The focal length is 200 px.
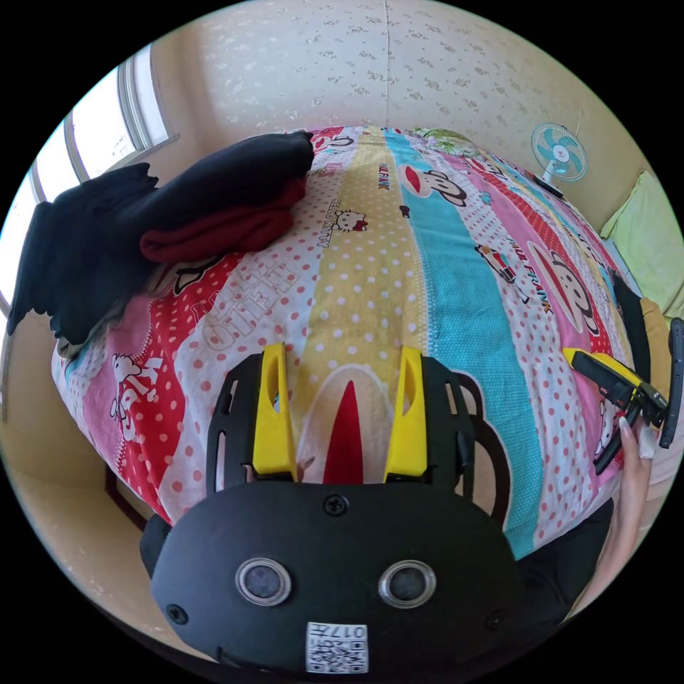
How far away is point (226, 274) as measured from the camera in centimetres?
20.5

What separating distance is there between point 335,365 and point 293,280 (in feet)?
0.338

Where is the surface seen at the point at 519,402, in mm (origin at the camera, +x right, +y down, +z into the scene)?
(162, 50, 142)

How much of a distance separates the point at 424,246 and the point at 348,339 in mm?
165

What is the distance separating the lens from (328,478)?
0.117m

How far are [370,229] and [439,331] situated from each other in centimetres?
16.3

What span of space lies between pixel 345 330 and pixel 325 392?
54 mm

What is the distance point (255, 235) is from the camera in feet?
0.687

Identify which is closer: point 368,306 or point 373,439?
point 373,439

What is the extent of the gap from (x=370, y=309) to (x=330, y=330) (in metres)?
0.041

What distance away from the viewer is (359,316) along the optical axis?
174mm

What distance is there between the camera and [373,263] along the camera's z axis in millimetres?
204

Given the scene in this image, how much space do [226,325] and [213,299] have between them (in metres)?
0.046

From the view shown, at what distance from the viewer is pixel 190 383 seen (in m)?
0.140

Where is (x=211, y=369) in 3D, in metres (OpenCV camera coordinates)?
(-0.112, 0.017, 0.148)

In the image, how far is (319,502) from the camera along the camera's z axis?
4.7 centimetres

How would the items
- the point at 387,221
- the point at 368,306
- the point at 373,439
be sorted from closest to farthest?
the point at 373,439
the point at 368,306
the point at 387,221

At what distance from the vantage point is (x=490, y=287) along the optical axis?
0.660 feet

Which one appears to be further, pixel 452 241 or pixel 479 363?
pixel 452 241

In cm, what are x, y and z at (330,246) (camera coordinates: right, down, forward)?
(-1.8, -12.0, 21.8)

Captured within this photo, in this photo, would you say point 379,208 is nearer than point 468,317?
No

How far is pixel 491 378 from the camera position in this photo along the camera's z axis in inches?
6.00

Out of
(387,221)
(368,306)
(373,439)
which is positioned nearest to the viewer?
(373,439)
